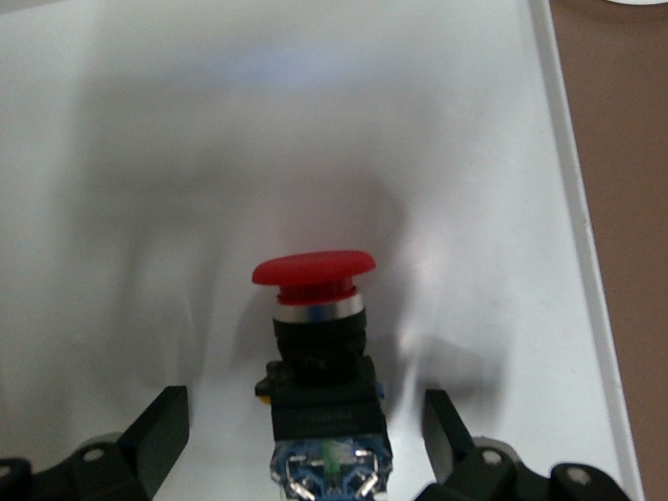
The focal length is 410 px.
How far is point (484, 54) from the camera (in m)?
0.15
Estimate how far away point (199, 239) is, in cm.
15.6
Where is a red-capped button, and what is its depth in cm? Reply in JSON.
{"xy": [314, 277], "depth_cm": 12.1}
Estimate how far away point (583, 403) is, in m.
0.15
